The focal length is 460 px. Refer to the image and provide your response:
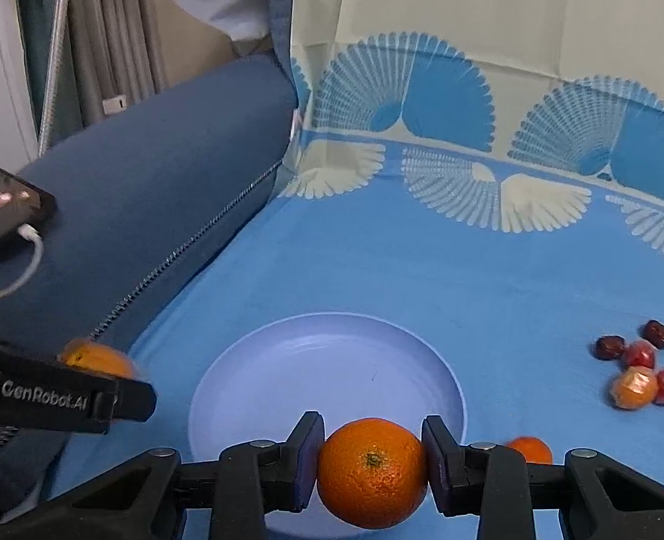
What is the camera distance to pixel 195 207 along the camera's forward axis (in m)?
0.486

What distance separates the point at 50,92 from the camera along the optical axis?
0.639 m

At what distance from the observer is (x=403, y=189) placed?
24.19 inches

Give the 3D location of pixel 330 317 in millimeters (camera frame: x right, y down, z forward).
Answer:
(-1, 40, 391)

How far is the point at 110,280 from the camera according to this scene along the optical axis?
0.377 m

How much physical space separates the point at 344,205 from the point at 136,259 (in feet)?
0.932

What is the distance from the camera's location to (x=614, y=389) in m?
0.314

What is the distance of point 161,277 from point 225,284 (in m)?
0.068

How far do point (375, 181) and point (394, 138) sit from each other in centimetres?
7.4

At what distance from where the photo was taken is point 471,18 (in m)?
0.543

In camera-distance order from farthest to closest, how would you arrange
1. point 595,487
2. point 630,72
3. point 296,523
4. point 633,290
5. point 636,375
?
1. point 630,72
2. point 633,290
3. point 636,375
4. point 296,523
5. point 595,487

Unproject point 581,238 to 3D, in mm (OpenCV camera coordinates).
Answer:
(299, -44, 498)

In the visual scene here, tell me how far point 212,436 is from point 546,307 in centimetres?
32.8

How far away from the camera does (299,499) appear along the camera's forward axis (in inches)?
3.63

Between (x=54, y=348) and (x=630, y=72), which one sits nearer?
(x=54, y=348)

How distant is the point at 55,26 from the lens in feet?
1.954

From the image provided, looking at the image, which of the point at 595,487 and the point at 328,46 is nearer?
the point at 595,487

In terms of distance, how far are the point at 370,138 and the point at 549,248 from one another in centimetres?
30.6

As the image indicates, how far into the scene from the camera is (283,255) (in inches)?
20.02

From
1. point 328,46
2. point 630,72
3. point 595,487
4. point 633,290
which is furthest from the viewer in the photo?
point 328,46

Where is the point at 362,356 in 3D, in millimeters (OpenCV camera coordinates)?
(24, 71, 372)

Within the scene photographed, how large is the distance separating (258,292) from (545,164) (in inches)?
16.95

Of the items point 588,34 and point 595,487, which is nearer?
point 595,487
